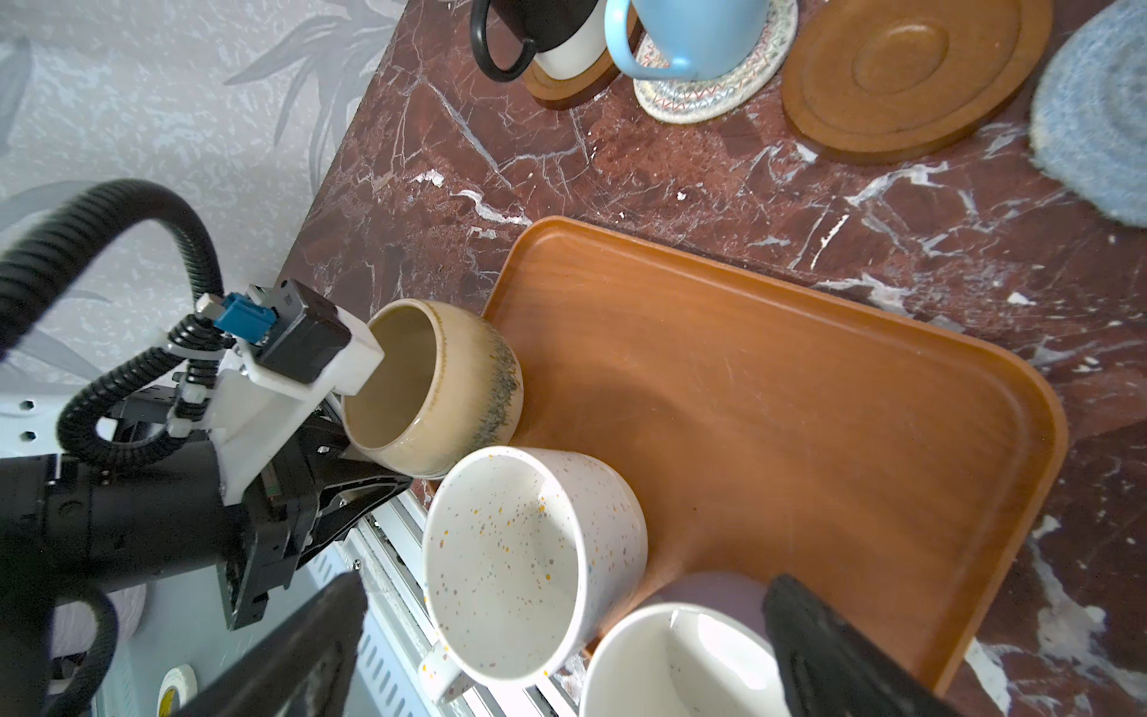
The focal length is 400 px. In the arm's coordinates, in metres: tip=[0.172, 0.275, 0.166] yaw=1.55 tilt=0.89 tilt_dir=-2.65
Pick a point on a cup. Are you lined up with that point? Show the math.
Cup: at (436, 404)
Spot straight below the gripper: (702, 529)
Offset right in the picture ≈ -0.108 m
Offset up in the picture ≈ 0.061 m
Picture right, in the arm's axes = (cos(yaw), sin(yaw)) = (cos(1.55), sin(1.55)) = (0.021, 1.000)
Picture up, in the arm's axes = (-sin(yaw), cos(yaw)) = (-1.000, 0.021)
Move = offset right × picture right + offset up × picture up = -0.108 × (0.021, 1.000) + 0.061 × (-1.000, 0.021) = (-0.063, -0.107) m
Target = tip + move = (0.172, 0.275) + (-0.063, -0.107) = (0.109, 0.168) m
Distance to move = √((-0.063)² + (-0.107)²) = 0.124 m
Lined up (within 0.02 m)? 0.124 ≥ 0.02, so no
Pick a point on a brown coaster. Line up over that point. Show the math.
Brown coaster: at (902, 73)
Spot straight below the gripper: (702, 529)
Offset right in the picture ≈ 0.127 m
Offset up in the picture ≈ 0.218 m
Picture right, in the arm's axes = (cos(yaw), sin(yaw)) = (cos(1.55), sin(1.55)) = (0.021, 1.000)
Picture up, in the arm's axes = (-sin(yaw), cos(yaw)) = (-1.000, 0.021)
Move = offset right × picture right + offset up × picture up = 0.127 × (0.021, 1.000) + 0.218 × (-1.000, 0.021) = (-0.215, 0.132) m
Target = tip + move = (0.172, 0.275) + (-0.215, 0.132) = (-0.043, 0.407) m
Distance to move = √((-0.215)² + 0.132²) = 0.252 m
Lined up before moving (within 0.02 m)? 0.252 ≥ 0.02, so no
